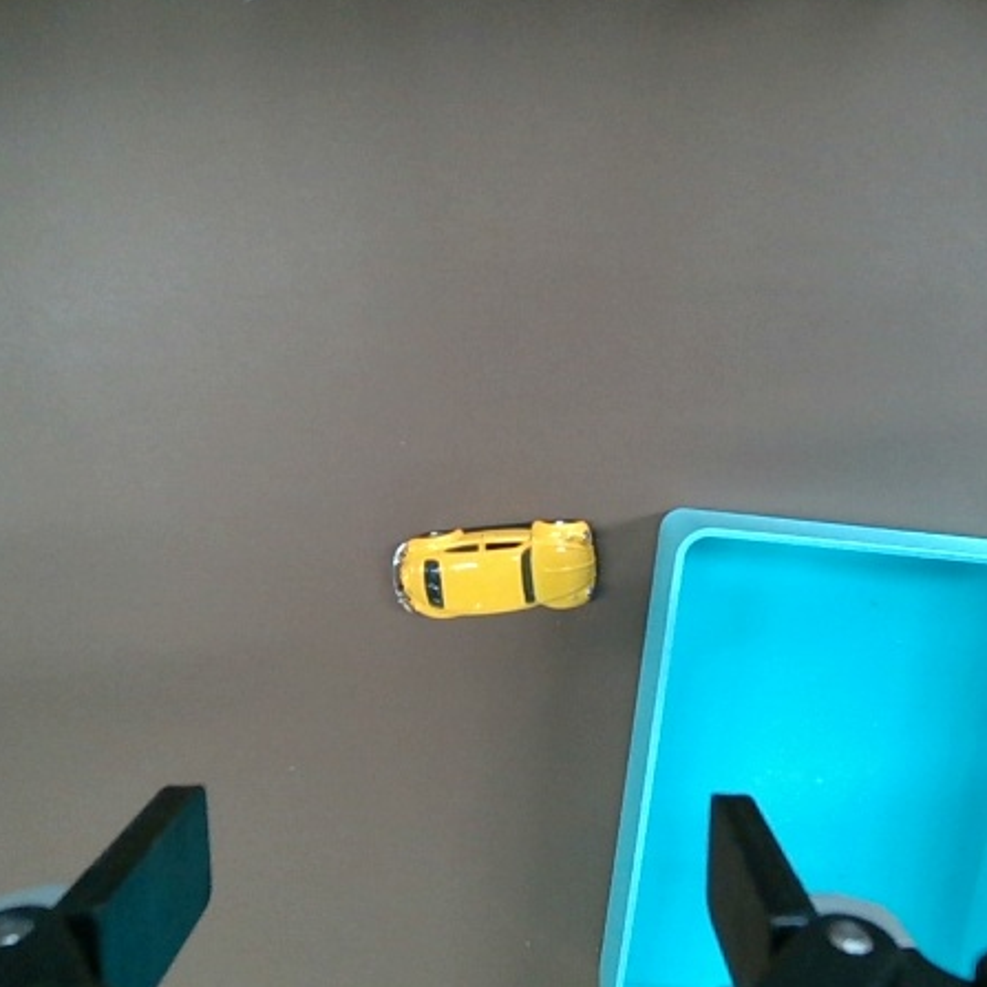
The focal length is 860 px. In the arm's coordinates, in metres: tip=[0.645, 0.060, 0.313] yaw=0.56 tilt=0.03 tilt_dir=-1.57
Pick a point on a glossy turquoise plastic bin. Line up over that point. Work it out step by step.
Glossy turquoise plastic bin: pixel (946, 712)
Where the gripper would land: (506, 530)
Offset right in the picture ≈ 0.252 m
Offset up in the picture ≈ -0.113 m
Picture right, in the arm's axes = (cos(yaw), sin(yaw)) = (cos(0.56), sin(0.56)) = (0.847, 0.531)
Picture up, in the arm's axes = (-sin(yaw), cos(yaw)) = (-0.531, 0.847)
Move = offset right × picture right + offset up × picture up = 0.252 × (0.847, 0.531) + (-0.113) × (-0.531, 0.847) = (0.273, 0.038) m
Goal = tip + move = (0.645, 0.060) + (0.273, 0.038) = (0.918, 0.098) m
Distance to move = √(0.273² + 0.038²) = 0.276 m
Lined up already (within 0.02 m)? 0.276 ≥ 0.02, so no
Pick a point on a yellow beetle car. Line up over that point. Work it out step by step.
Yellow beetle car: pixel (495, 568)
Where the gripper would land: (506, 530)
Offset right in the picture ≈ -0.005 m
Offset up in the picture ≈ -0.017 m
Picture right, in the arm's axes = (cos(yaw), sin(yaw)) = (cos(0.56), sin(0.56)) = (0.847, 0.531)
Picture up, in the arm's axes = (-sin(yaw), cos(yaw)) = (-0.531, 0.847)
Move = offset right × picture right + offset up × picture up = -0.005 × (0.847, 0.531) + (-0.017) × (-0.531, 0.847) = (0.005, -0.017) m
Goal = tip + move = (0.645, 0.060) + (0.005, -0.017) = (0.650, 0.043) m
Distance to move = √(0.005² + (-0.017)²) = 0.018 m
Lined up already (within 0.02 m)? 0.018 < 0.02, so yes
